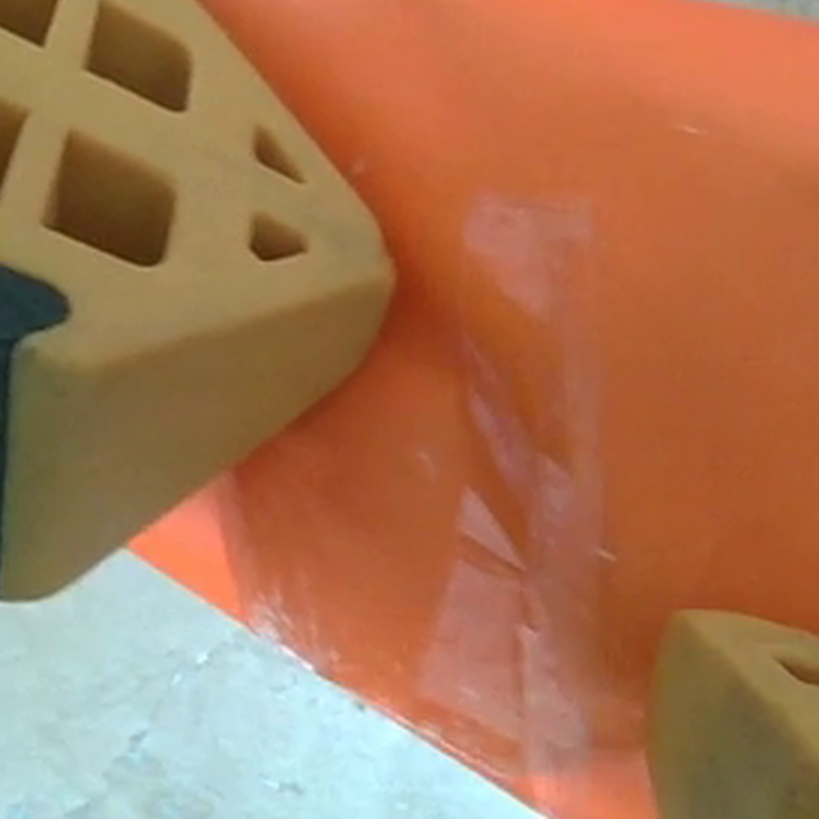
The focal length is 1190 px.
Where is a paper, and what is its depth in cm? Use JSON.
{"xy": [793, 310], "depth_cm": 9.0}
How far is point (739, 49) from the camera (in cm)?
9.5
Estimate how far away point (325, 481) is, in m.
0.113
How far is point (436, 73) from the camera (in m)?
0.106
